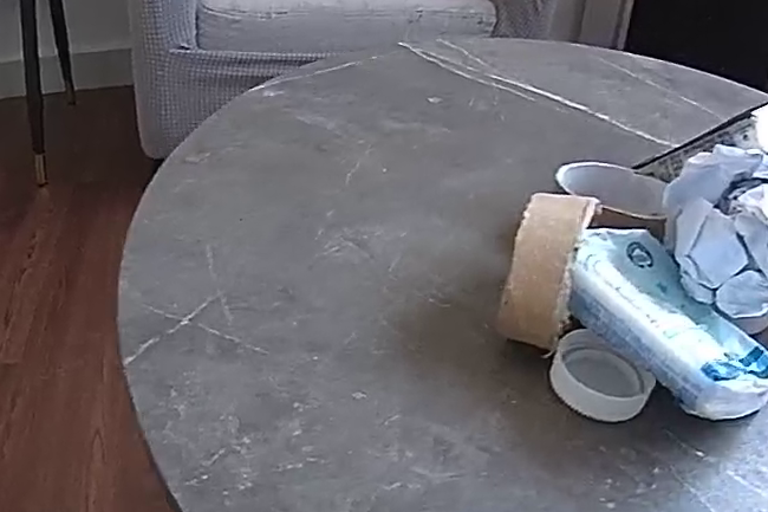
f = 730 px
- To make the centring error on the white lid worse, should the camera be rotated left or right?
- Left.
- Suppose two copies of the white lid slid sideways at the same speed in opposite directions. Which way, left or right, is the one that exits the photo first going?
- Right.
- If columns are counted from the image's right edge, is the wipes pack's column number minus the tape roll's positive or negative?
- Negative.
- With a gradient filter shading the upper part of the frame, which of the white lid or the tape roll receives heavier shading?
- The tape roll.
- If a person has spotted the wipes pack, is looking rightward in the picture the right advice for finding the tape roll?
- No.
